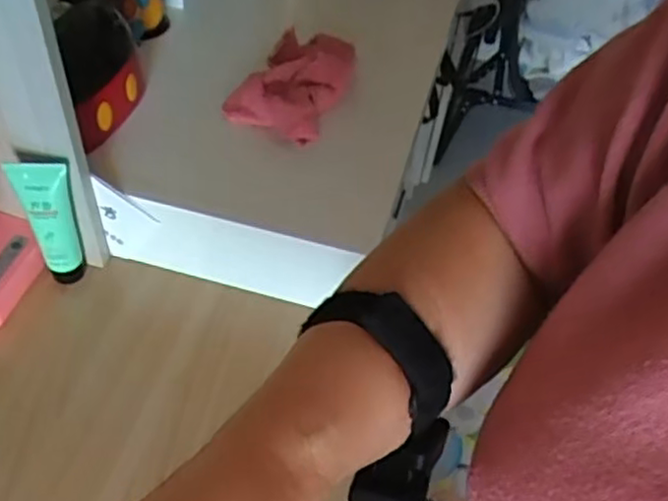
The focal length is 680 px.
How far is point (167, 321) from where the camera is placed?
66.0cm

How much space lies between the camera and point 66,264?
0.65 metres

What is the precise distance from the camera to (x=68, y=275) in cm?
67.0

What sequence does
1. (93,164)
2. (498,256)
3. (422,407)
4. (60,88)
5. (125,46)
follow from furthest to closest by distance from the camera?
1. (125,46)
2. (93,164)
3. (60,88)
4. (498,256)
5. (422,407)

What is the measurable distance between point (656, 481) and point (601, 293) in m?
0.07

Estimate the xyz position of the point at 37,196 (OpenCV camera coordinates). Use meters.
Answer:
(-0.259, -0.047, 0.589)

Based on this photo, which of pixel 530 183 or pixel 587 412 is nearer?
pixel 587 412

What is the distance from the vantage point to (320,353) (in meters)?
0.26

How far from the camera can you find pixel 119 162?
2.129 ft

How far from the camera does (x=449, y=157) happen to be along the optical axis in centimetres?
184.7

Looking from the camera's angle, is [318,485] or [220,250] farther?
[220,250]

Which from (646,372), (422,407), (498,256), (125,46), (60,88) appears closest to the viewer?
(646,372)

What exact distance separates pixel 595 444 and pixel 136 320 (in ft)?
1.67

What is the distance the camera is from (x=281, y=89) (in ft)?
2.33

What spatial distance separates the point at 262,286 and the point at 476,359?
40.2cm

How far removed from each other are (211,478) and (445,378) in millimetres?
110

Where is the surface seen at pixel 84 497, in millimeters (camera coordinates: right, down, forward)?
(-208, 205, 545)

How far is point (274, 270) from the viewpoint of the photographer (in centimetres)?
65.2

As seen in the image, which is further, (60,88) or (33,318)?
(33,318)

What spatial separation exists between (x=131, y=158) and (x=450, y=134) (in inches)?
50.97

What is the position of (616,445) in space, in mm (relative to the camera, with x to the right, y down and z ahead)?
(90, 63, 220)

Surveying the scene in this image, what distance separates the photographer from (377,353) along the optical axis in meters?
0.27

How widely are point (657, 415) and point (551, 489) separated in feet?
0.15
